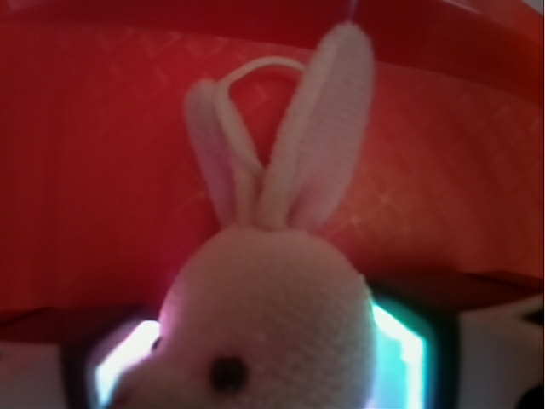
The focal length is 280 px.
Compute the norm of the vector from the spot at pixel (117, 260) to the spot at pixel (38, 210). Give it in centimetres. 2.5
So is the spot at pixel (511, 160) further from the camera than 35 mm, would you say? yes
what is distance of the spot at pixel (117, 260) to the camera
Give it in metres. 0.068
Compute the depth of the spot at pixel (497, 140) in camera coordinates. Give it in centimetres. 6.3
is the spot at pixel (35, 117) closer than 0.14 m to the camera yes
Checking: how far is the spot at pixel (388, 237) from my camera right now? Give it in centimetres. 6.5
